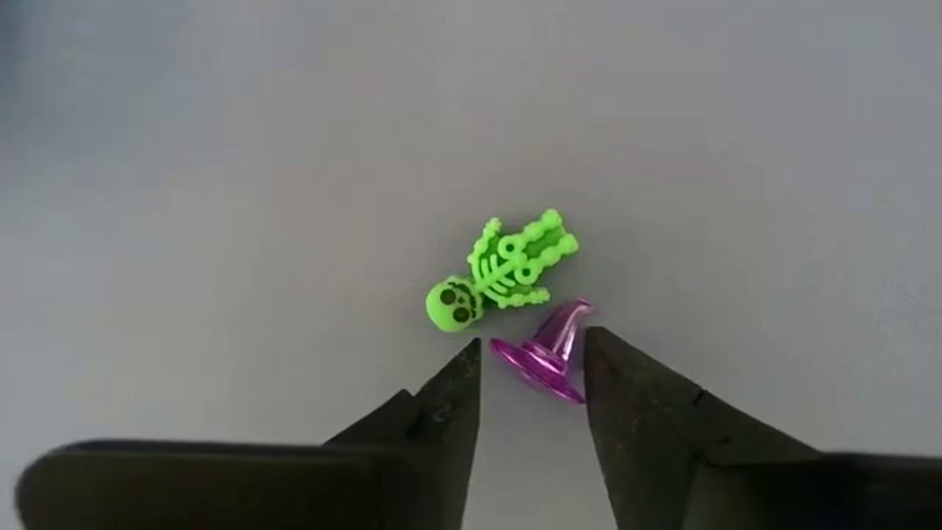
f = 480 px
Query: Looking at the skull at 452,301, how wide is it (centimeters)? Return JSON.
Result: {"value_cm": 1.1}
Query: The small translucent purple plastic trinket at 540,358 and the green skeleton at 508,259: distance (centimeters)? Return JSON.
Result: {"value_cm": 2.3}
